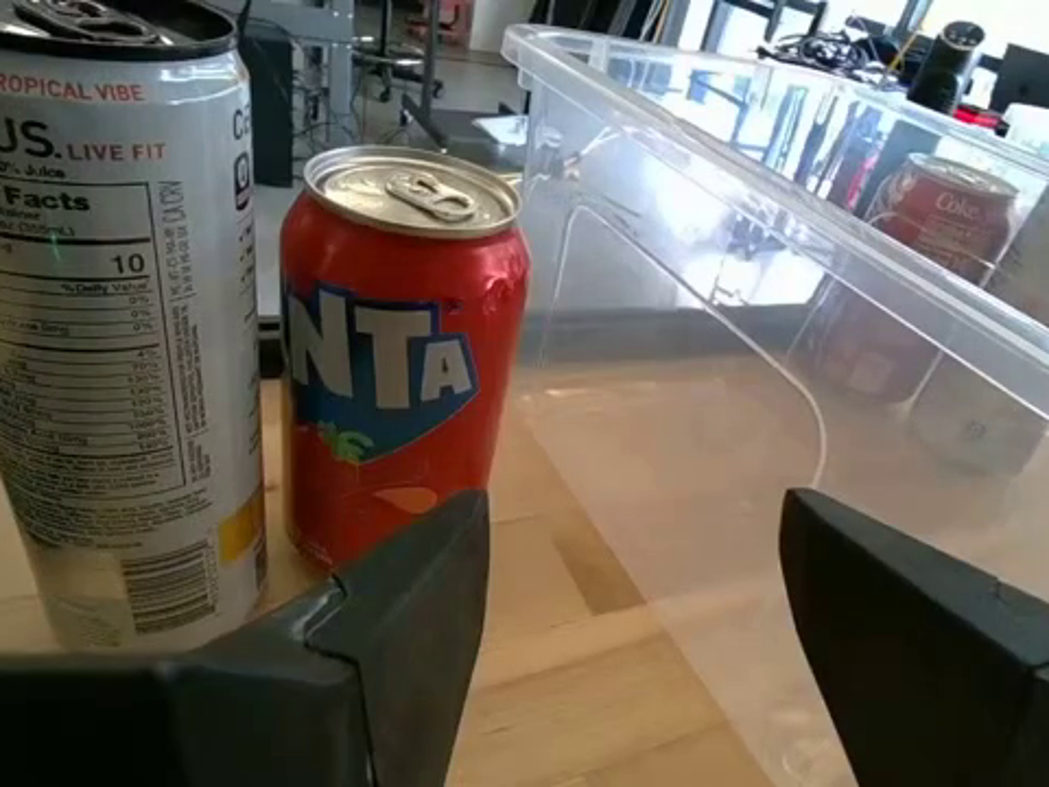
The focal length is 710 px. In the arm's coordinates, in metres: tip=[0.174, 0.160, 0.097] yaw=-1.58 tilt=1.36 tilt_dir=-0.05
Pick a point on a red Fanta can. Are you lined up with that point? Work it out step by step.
Red Fanta can: at (403, 348)
Spot straight below the gripper: below the image
Offset right in the image ≈ -0.045 m
Offset up in the image ≈ 0.067 m
Image right, in the arm's axes = (cos(yaw), sin(yaw)) = (cos(-1.58), sin(-1.58)) = (-0.009, -1.000)
Image up, in the arm's axes = (-sin(yaw), cos(yaw)) = (1.000, -0.009)
Move = offset right * image right + offset up * image up = -0.045 * (-0.009, -1.000) + 0.067 * (1.000, -0.009) = (0.067, 0.044) m
Target = tip + move = (0.174, 0.160) + (0.067, 0.044) = (0.241, 0.204) m
Length of the move = sqrt(0.067^2 + 0.044^2) = 0.080 m
Lined up (within 0.02 m)? 0.080 >= 0.02, so no
